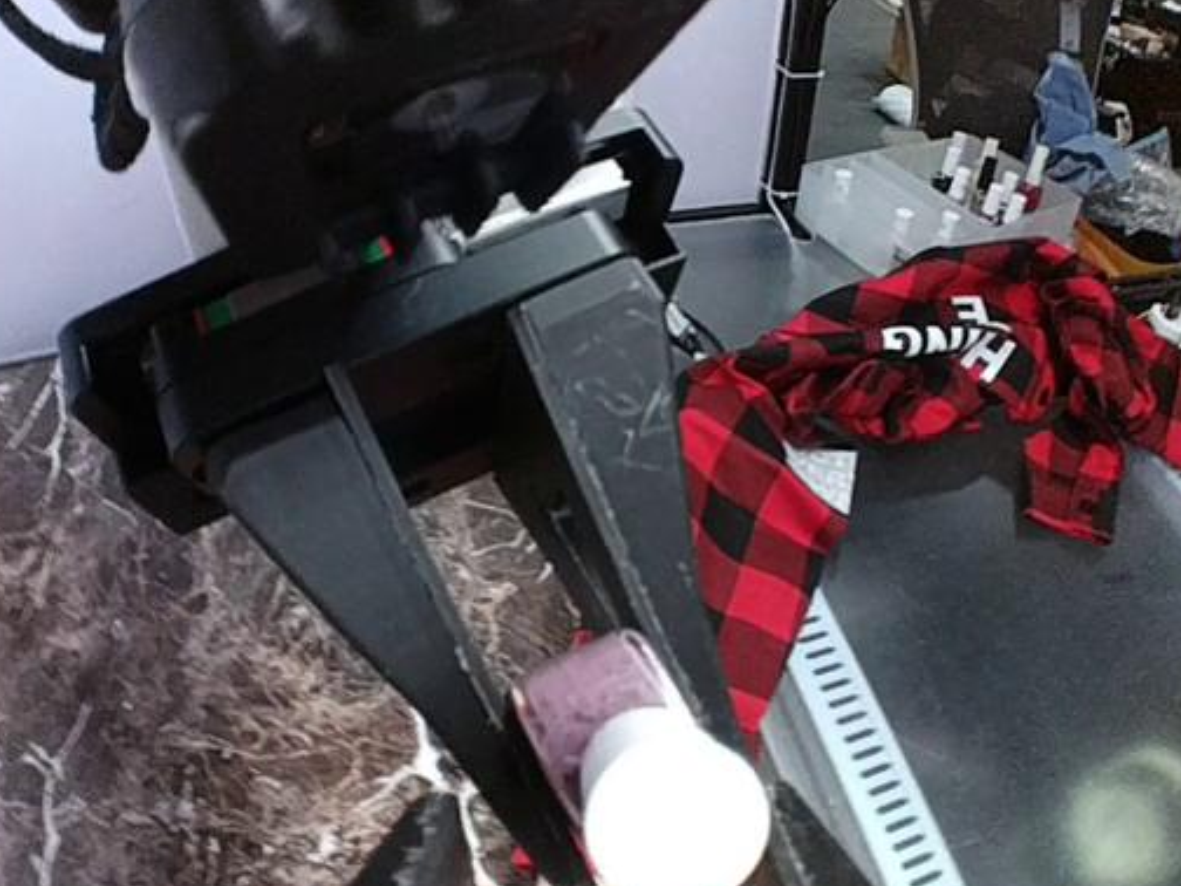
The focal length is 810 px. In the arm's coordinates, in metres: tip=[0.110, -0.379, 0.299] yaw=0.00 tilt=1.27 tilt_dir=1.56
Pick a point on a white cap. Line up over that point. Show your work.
White cap: pixel (676, 805)
Where the gripper would land: (604, 826)
Error right in the picture: about 0.005 m
Error up in the picture: about -0.010 m, ignoring height (the point only appears above the landing spot because of the viewpoint)
Picture right, in the arm's axes = (cos(yaw), sin(yaw)) = (cos(0.00), sin(0.00)) = (1.000, 0.000)
Picture up, in the arm's axes = (-sin(yaw), cos(yaw)) = (0.000, 1.000)
Move = error right * picture right + error up * picture up = 0.005 * (1.000, 0.000) + (-0.010) * (0.000, 1.000) = (0.005, -0.010) m
New position = tip + move = (0.110, -0.379) + (0.005, -0.010) = (0.115, -0.389) m
Length of the move = sqrt(0.005^2 + (-0.010)^2) = 0.011 m
Lined up before the move (within 0.02 m)? 0.011 < 0.02, so yes
